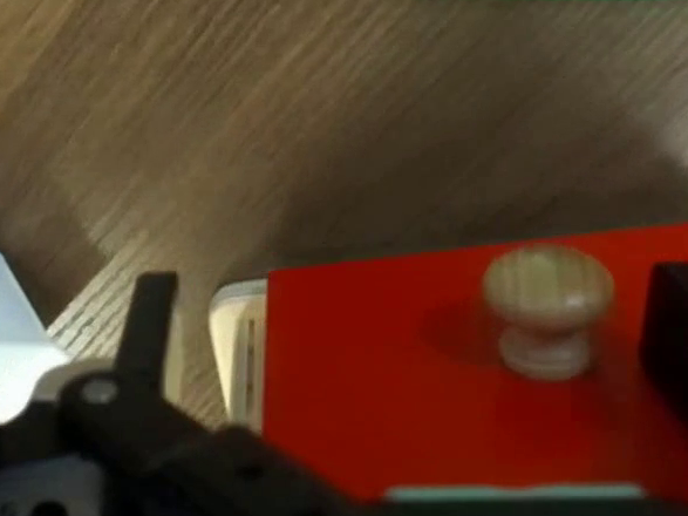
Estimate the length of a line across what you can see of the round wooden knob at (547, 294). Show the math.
True span ≈ 2.5 cm
Endpoints: (547, 245), (547, 380)
Span in the image = 380 - 245 = 135 px
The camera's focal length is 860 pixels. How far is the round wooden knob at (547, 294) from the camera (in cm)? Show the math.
Distance = focal length * true span / span in the image = 860 * 2.5 / 135 = 15.9 cm
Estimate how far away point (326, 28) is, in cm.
20.0
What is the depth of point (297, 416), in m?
0.160
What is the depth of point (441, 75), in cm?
20.4
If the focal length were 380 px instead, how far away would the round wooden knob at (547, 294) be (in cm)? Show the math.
Distance = focal length * true span / span in the image = 380 * 2.5 / 135 = 7.0 cm
